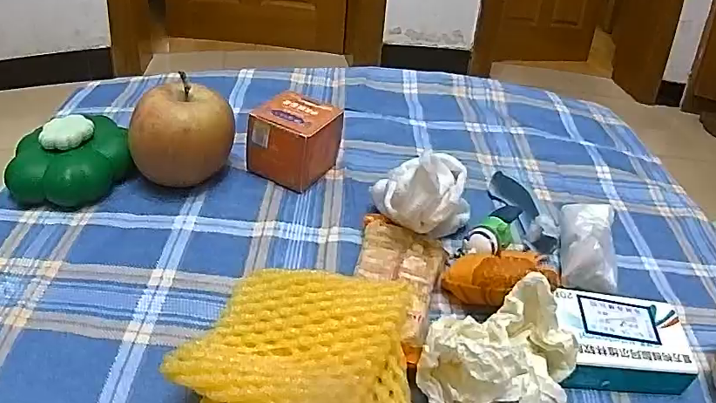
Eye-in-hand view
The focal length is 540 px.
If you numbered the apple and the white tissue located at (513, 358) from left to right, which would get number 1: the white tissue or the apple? the apple
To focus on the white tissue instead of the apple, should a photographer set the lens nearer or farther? nearer
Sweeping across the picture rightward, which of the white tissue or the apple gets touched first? the apple
